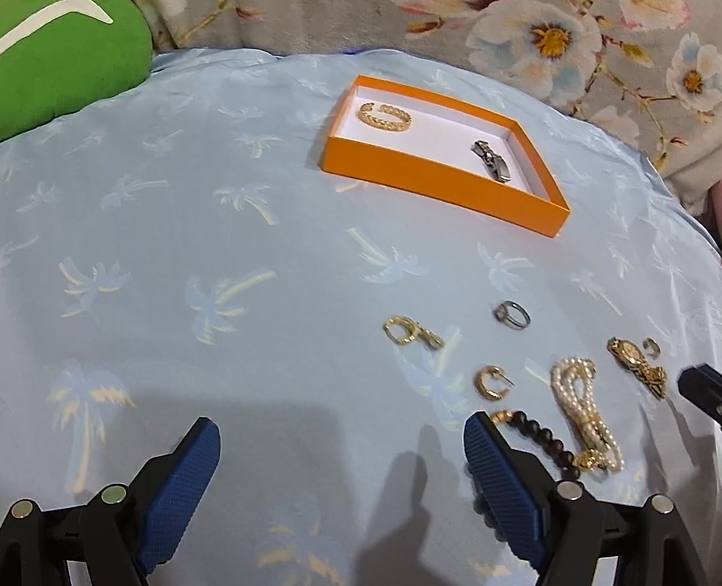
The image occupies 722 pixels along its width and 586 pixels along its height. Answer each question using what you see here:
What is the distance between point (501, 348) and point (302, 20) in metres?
0.517

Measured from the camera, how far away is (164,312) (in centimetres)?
15.1

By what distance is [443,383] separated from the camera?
0.158 meters

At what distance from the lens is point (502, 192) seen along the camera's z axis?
10.28 inches

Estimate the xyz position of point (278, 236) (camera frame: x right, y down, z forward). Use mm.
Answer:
(-47, -33, 204)

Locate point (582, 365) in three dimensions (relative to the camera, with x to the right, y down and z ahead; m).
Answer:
(0.130, 0.040, 0.181)

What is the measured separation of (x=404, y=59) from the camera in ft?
1.442

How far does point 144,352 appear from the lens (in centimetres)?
13.5

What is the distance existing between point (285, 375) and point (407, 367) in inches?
2.14

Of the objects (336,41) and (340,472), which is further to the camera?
(336,41)

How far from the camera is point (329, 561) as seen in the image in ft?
0.319

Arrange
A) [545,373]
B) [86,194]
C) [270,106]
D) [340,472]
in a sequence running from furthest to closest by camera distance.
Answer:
1. [270,106]
2. [86,194]
3. [545,373]
4. [340,472]

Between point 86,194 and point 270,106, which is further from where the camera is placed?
point 270,106

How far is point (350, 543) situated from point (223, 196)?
0.211 metres

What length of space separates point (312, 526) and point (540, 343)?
6.13 inches

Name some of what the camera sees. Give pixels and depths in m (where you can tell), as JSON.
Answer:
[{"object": "black bead bracelet", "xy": [540, 441]}, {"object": "green cushion", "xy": [38, 60]}, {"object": "pearl bracelet", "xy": [584, 410]}, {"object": "gold bangle", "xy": [384, 116]}, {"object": "orange box", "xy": [434, 182], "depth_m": 0.264}, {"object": "small gold clasp", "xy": [410, 332], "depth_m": 0.174}]

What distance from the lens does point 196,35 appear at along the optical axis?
41.4 cm

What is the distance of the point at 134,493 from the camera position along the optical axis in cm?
6.4
